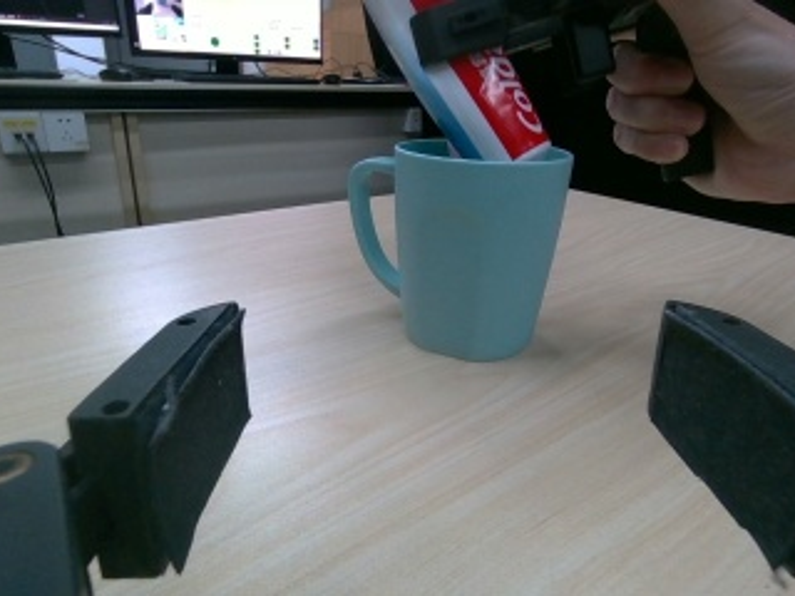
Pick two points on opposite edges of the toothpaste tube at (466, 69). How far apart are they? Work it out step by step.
Physical size ≈ 4.3 cm
Edge pixels: (420, 100), (498, 48)
Apparent size = √((498 - 420)² + (100 - 48)²) = 94 px
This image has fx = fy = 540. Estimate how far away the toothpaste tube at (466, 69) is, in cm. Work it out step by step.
Depth = focal length · physical size / apparent size = 540 · 4.3 / 94 = 24.7 cm
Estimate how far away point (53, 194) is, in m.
1.212
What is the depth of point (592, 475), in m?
0.199
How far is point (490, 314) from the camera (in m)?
0.261
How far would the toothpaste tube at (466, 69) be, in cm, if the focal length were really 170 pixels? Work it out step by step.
Depth = focal length · physical size / apparent size = 170 · 4.3 / 94 = 7.8 cm
